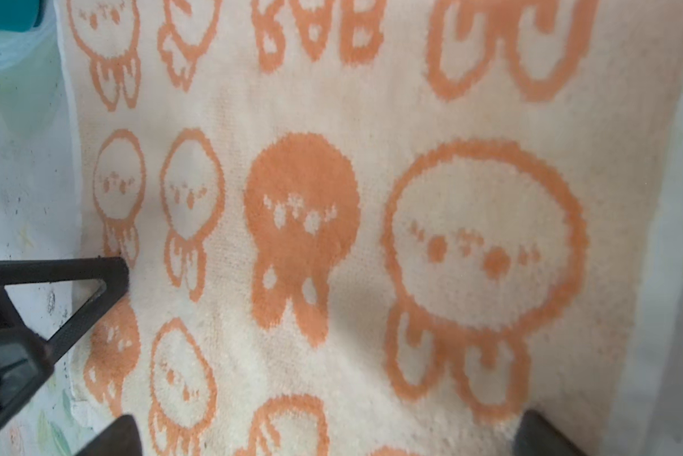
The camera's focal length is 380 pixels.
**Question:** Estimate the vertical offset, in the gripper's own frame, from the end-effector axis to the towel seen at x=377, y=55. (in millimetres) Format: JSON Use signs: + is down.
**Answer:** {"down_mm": -76}

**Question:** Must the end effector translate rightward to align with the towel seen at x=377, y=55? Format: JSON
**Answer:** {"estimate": true}

